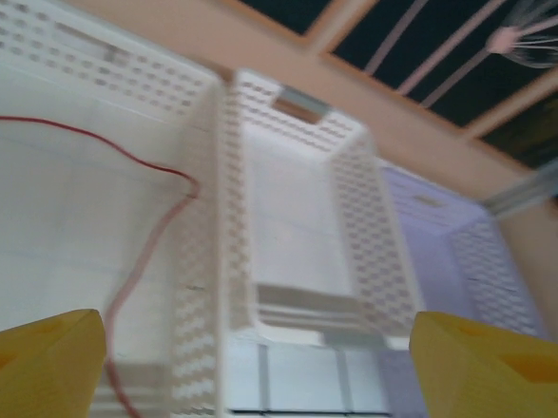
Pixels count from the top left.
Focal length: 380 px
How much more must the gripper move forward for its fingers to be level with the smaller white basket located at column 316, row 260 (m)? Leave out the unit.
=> 0.297
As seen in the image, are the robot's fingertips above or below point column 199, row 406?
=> above
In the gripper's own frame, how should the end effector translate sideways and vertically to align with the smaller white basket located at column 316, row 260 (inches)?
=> right: 2.9, down: 7.9
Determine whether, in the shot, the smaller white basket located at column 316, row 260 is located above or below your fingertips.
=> above
